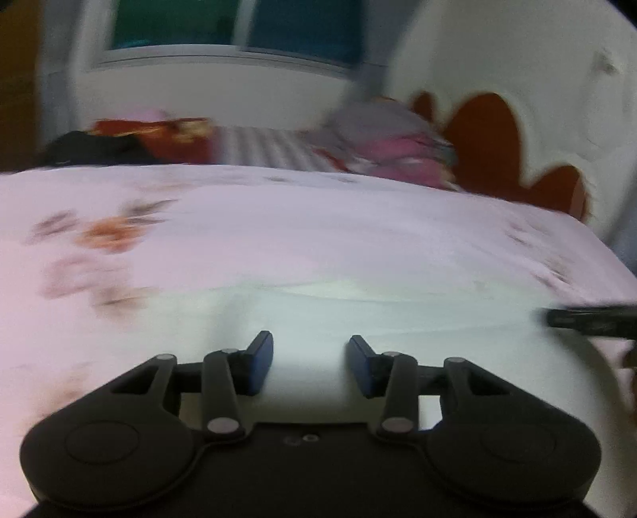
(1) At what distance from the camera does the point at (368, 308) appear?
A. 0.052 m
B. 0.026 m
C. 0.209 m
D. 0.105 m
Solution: C
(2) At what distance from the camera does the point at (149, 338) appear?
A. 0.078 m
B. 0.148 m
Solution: B
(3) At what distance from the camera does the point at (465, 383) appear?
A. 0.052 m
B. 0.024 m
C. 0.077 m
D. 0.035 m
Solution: C
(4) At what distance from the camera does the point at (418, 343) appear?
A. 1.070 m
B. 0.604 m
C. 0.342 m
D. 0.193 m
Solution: D
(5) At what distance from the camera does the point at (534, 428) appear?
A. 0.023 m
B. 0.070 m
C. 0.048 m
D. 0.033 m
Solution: C
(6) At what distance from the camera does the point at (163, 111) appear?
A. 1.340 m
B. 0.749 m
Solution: A
